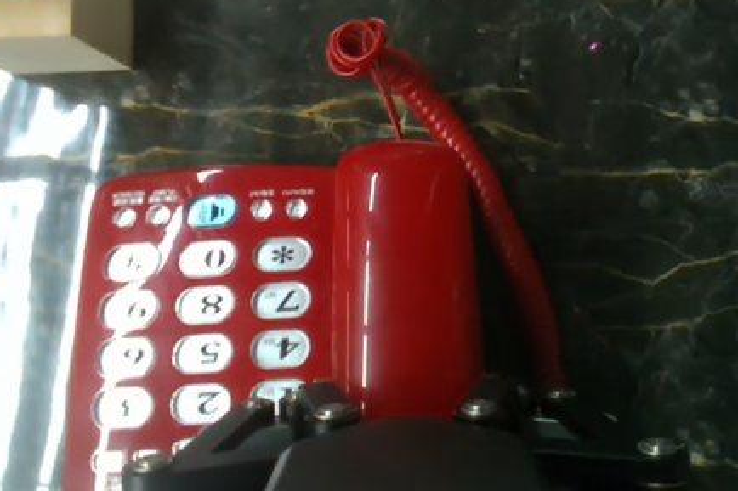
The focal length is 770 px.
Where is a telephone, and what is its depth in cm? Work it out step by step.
Pixel: (281, 276)
Endpoints: (82, 287), (505, 199)
Span in pixels = √((505 − 82)² + (287 − 199)²) = 432 px
True span ≈ 17.6 cm
Distance = focal length × true span / span in pixels = 770 × 17.6 / 432 = 31.4 cm
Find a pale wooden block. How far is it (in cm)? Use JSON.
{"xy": [53, 33], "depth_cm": 29.6}
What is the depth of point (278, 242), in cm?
31.2
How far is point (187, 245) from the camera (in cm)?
31.2
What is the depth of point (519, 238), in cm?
32.4
